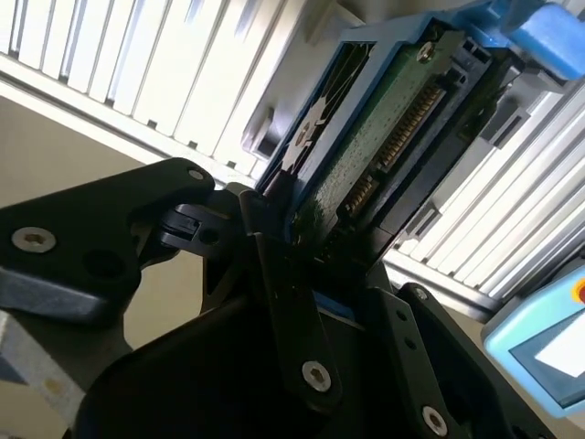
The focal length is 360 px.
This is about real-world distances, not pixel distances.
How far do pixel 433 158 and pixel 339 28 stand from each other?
22.6 cm

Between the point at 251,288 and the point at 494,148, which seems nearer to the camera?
the point at 251,288

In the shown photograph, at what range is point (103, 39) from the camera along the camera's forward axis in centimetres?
30.8

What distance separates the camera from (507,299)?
1.398 feet

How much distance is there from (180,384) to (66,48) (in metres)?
0.355

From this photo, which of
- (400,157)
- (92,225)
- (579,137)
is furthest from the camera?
(579,137)

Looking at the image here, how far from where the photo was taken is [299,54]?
298mm

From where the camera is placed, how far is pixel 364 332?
0.319 feet

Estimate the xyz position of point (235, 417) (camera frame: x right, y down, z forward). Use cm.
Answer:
(-0.9, 3.4, 6.1)

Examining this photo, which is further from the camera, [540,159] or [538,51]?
[540,159]

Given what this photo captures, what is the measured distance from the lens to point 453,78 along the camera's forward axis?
94 millimetres

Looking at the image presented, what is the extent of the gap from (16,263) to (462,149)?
4.12 inches

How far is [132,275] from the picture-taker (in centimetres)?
7.0

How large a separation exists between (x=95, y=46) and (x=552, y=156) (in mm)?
428

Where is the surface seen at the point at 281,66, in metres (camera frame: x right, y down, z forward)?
(-0.008, -0.129, 0.307)

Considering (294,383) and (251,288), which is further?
(251,288)

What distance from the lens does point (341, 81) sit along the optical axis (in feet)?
0.532

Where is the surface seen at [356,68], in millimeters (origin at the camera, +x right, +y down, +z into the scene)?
(28, -62, 150)

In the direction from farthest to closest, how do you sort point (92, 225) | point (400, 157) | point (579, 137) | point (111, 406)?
point (579, 137)
point (400, 157)
point (92, 225)
point (111, 406)

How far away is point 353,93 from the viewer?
0.130 meters

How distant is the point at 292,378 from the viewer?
0.064 meters

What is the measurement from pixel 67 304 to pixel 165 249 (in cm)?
4.4

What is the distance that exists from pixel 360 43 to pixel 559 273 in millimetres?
375
